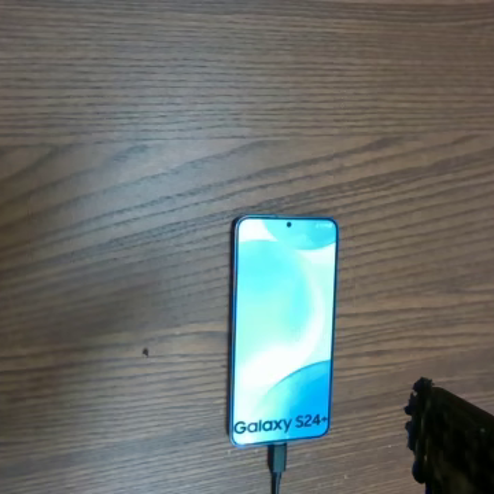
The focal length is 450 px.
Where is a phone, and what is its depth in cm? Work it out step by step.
Pixel: (286, 247)
Edge pixels: (279, 442), (286, 217)
Size in the image = √((286 - 279)² + (442 - 217)²) = 225 px
Actual size ≈ 15.7 cm
Distance = focal length · actual size / size in the image = 450 · 15.7 / 225 = 31.4 cm
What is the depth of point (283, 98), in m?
0.303
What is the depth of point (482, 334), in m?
0.360
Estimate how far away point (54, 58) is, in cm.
26.5
